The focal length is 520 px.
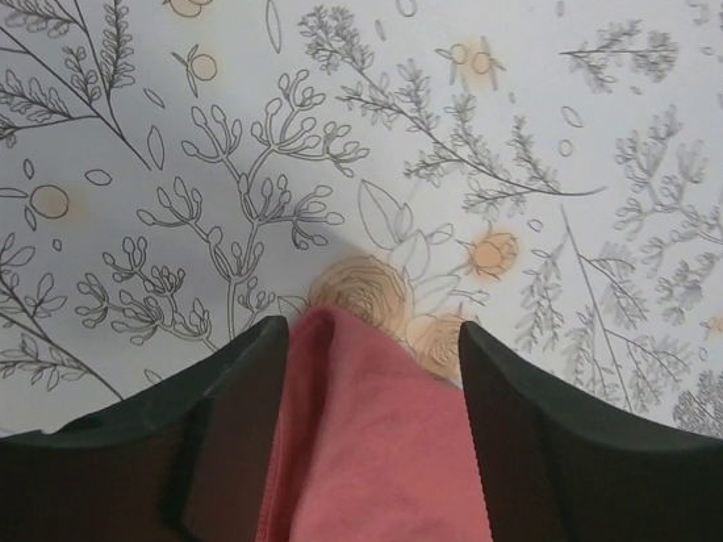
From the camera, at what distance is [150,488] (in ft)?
0.209

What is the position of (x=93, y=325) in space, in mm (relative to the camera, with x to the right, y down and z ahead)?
(-77, 16, 150)

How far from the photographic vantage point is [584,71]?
0.604 ft

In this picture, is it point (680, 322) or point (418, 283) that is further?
point (680, 322)

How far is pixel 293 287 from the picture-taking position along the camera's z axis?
0.551 feet

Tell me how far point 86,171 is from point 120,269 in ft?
0.092

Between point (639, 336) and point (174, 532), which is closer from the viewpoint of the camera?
point (174, 532)

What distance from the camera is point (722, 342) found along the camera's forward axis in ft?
0.832

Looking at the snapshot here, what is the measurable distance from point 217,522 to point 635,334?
0.206 m

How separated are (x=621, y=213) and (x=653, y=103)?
45mm

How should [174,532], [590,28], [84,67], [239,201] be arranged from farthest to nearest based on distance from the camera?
[590,28], [239,201], [84,67], [174,532]

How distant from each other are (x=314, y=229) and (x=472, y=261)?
6.1 cm

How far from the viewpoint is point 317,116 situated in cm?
15.6

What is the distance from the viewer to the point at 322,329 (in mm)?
173

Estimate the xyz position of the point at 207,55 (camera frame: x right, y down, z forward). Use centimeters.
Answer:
(-4.2, -5.9, 14.2)

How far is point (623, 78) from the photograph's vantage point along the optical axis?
7.51 inches

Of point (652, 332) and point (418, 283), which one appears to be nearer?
point (418, 283)

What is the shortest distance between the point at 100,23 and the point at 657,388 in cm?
26.8

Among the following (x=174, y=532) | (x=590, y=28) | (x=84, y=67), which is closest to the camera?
(x=174, y=532)

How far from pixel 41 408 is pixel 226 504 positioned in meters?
0.088

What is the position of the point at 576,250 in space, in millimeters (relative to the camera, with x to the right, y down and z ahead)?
(87, -8, 205)

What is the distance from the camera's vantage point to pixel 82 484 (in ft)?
0.162

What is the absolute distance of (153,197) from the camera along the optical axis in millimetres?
147
